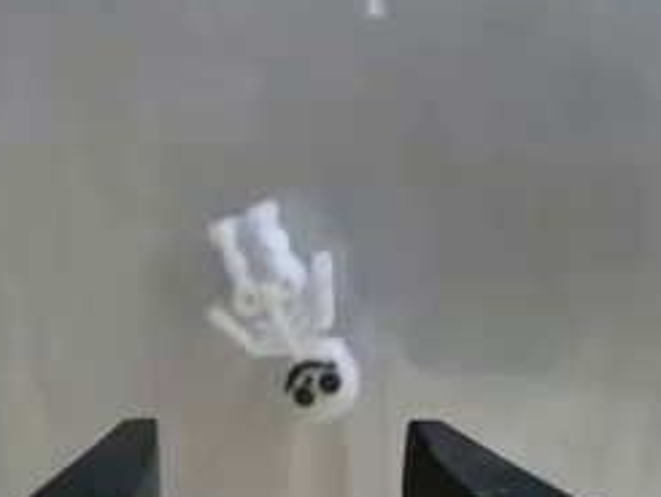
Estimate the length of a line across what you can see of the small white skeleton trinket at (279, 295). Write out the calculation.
Physical span ≈ 3.4 cm
Endpoints: (210, 226), (361, 377)
Span in pixels = sqrt((361 - 210)^2 + (377 - 226)^2) = 214 px
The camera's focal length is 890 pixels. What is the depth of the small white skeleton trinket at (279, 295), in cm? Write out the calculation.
Depth = focal length * physical span / span in pixels = 890 * 3.4 / 214 = 14.1 cm
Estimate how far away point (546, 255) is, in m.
0.129
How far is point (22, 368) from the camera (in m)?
0.157
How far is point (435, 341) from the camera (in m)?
0.136
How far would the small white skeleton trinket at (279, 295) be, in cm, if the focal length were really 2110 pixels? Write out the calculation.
Depth = focal length * physical span / span in pixels = 2110 * 3.4 / 214 = 33.5 cm
